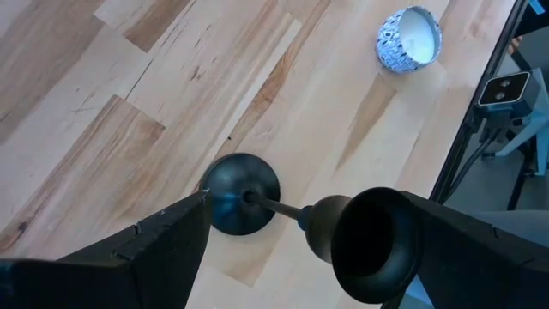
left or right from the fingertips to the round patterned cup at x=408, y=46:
Right.
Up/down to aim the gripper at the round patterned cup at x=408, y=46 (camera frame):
Up.
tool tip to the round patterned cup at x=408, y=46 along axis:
0.207 metres.
